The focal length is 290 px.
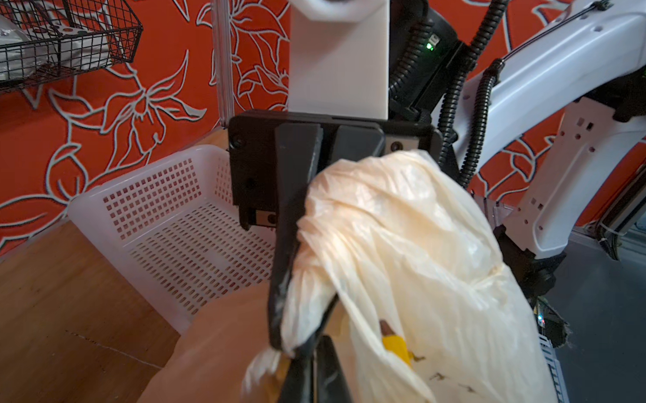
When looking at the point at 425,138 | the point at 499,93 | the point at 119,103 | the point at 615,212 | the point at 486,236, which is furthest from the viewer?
the point at 615,212

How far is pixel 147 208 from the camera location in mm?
510

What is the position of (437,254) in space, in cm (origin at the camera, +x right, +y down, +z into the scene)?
(3.5, 1.5, 9.3)

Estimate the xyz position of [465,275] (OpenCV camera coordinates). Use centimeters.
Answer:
(4.5, 2.2, 9.7)

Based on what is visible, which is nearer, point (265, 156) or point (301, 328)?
point (301, 328)

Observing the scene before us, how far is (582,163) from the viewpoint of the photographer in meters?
0.336

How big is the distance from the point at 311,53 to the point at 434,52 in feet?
0.334

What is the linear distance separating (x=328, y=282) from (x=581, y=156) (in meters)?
0.393

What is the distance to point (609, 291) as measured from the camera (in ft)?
1.884

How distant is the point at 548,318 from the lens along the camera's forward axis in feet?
1.660

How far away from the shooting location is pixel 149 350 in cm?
38.9

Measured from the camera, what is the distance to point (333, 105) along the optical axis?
132 mm

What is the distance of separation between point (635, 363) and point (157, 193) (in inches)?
31.78

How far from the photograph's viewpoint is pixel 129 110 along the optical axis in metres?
0.609

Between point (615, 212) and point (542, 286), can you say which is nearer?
point (542, 286)

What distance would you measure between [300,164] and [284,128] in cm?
2.4

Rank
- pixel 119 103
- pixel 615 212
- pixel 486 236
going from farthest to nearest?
pixel 615 212 → pixel 119 103 → pixel 486 236

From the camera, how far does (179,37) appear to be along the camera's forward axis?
668 millimetres

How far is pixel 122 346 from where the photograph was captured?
38.7 cm

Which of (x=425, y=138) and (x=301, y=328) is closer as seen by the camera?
(x=301, y=328)

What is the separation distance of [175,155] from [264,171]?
47.2 cm

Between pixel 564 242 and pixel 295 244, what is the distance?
460 mm

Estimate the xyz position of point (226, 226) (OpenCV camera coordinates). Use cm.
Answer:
(-18.8, 4.3, 56.1)
